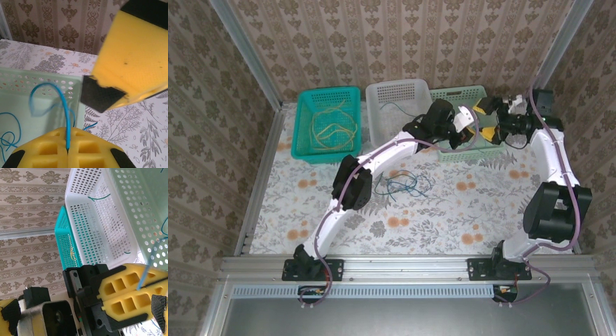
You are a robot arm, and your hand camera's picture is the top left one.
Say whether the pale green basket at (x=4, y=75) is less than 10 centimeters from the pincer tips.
No.
